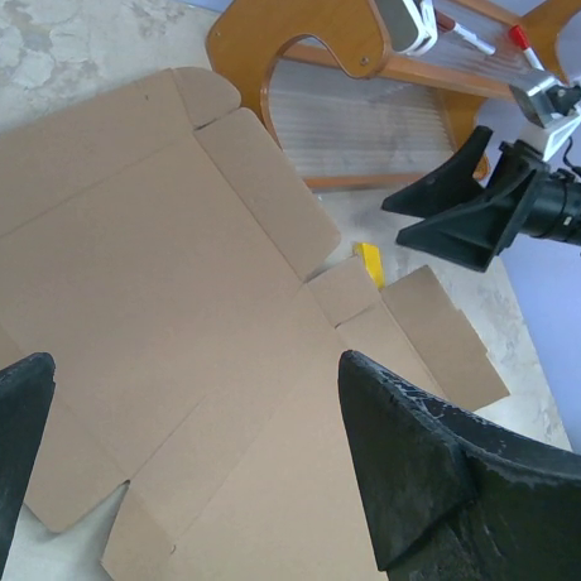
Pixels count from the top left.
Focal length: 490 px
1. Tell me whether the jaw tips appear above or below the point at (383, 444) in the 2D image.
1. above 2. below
1
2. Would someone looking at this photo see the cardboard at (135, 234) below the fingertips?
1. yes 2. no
2
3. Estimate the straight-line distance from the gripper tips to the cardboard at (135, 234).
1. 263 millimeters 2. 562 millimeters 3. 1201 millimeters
1
